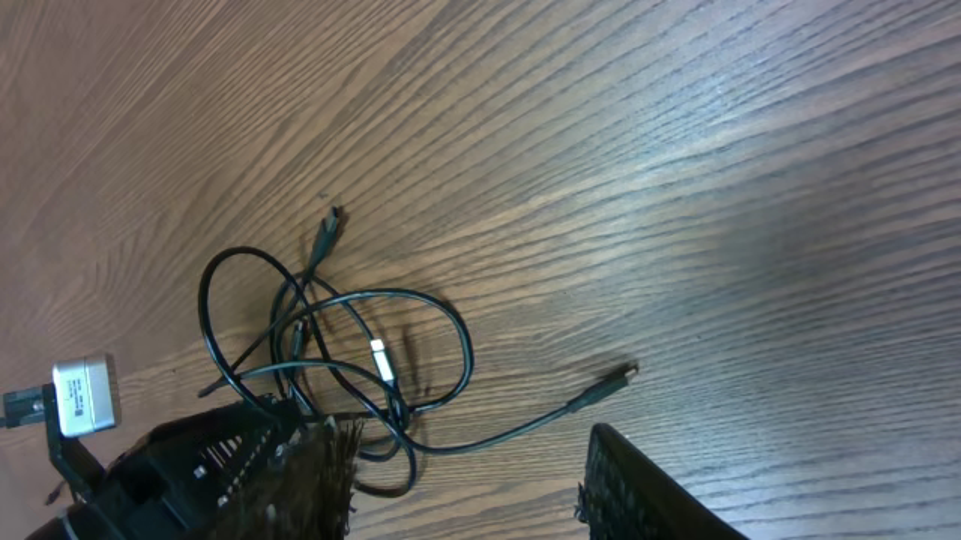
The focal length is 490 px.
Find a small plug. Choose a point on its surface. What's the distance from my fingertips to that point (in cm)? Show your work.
Where the fingertips would meet: pixel (475, 446), depth ~ 9.5 cm
Small plug: pixel (619, 380), depth ~ 26.4 cm
Ahead = object depth - fingertip depth = 26.4 - 9.5 = 16.9 cm
Right of the fingertips ~ 7.8 cm
Down from the fingertips ~ 2.6 cm
Distance = sqrt(ahead**2 + right**2 + down**2) = sqrt(16.9**2 + 7.8**2 + 2.6**2) = 18.8 cm
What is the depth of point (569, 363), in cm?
27.8
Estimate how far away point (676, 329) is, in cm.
24.6
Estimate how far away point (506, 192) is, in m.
0.274
